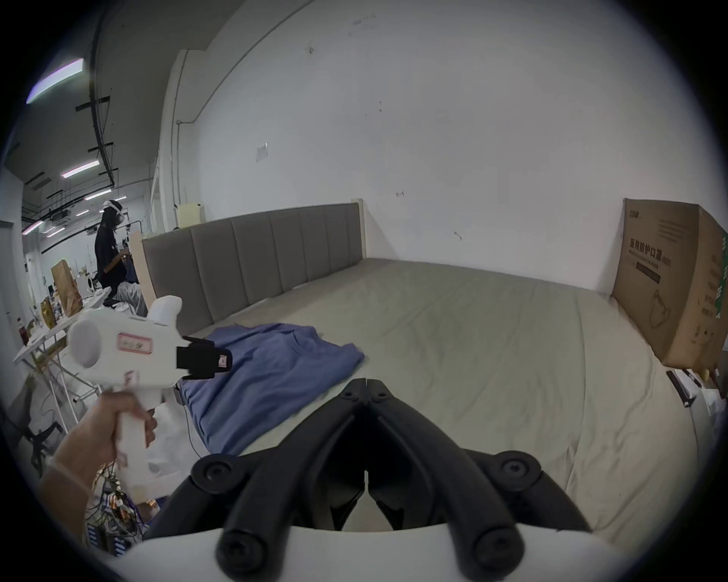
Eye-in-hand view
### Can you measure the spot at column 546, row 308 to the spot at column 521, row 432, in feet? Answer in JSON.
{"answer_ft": 1.8}

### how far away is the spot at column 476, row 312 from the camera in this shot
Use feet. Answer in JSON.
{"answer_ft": 2.0}

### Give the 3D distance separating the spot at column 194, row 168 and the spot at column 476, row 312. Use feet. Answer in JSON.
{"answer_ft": 16.0}

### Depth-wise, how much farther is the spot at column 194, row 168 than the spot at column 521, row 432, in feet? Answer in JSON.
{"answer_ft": 8.6}

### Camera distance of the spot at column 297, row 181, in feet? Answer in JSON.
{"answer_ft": 5.0}

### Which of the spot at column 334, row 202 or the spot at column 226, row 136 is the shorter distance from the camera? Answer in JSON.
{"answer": "spot at column 334, row 202"}

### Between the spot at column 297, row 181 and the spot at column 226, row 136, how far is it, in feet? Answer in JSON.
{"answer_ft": 5.6}

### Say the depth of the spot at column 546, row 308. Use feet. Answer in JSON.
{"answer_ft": 1.9}

